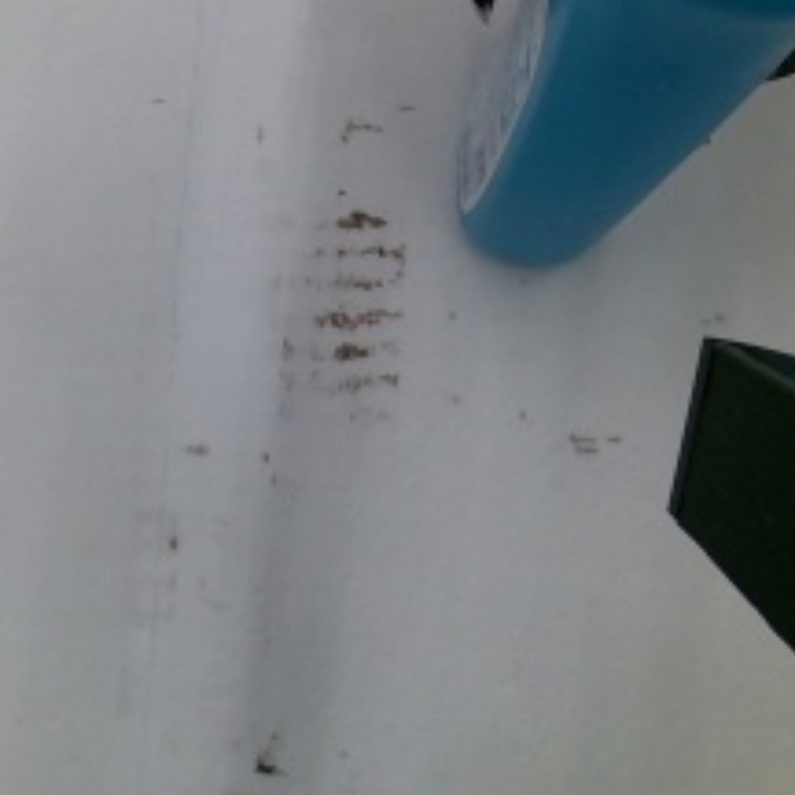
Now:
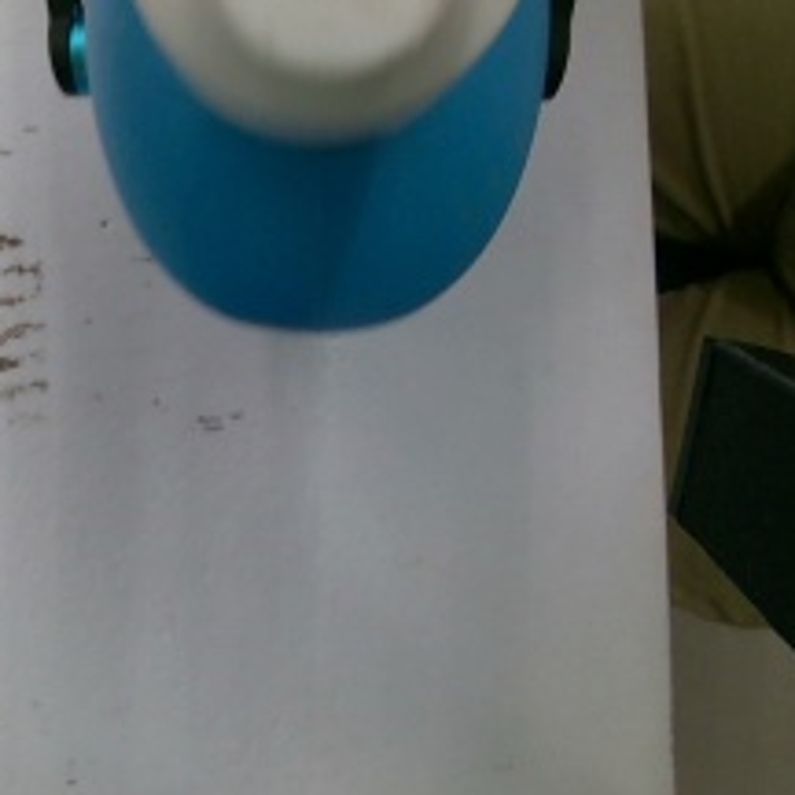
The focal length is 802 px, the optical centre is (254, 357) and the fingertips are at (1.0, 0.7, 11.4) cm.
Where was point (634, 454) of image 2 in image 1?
out of view
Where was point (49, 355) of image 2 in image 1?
[404, 347]
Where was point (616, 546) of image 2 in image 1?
out of view
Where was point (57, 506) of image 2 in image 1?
[393, 519]
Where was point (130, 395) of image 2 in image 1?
[493, 402]
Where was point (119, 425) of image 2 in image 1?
[476, 434]
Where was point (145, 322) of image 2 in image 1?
[518, 322]
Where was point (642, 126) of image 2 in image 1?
out of view
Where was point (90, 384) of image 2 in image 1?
[447, 385]
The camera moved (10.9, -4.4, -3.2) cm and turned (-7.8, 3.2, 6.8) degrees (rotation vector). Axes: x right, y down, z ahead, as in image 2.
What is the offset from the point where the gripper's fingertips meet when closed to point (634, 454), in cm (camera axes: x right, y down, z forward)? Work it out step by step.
Same point in image 1: out of view, so can't triangulate
Depth by eye ≈ 28.7 cm
Right of the camera = (x - centre x) * depth / focal length = (634 - 254) * 28.7 / 802 = 13.6 cm
Down from the camera = (y - centre y) * depth / focal length = (454 - 357) * 28.7 / 802 = 3.5 cm
From the fingertips = (right, down, depth) - fingertips = (13.6, 3.5, 28.7) - (1.0, 0.7, 11.4) = (12.6, 2.8, 17.3) cm
Between the fingers? no
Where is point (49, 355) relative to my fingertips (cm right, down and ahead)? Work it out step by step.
Same point in image 1: (404, 347)
Lens distortion: small
With the camera's turn undone = (404, 347) rotated by (7.8, -3.2, -6.8) degrees = (351, 223)
Disparity in x = 351 - 49 = 302 px
Pixels from centre = 351 - 254 = 97 px
Depth = (focal length * move right - pixels from centre * move ahead) / disparity = (802 * 10.9 - 97 * (-3.2)) / 302 = (8741.8 - (-310.4)) / 302 = 9052.2 / 302 = 30.0 cm
Right of the camera = (x - centre x) * depth / focal length = (49 - 254) * 30.0 / 802 = -7.7 cm
Down from the camera = (y - centre y) * depth / focal length = (355 - 357) * 30.0 / 802 = -0.1 cm
From the fingertips = (right, down, depth) - fingertips = (-7.7, -0.1, 30.0) - (1.0, 0.7, 11.4) = (-8.7, -0.8, 18.6) cm
Between the fingers? no
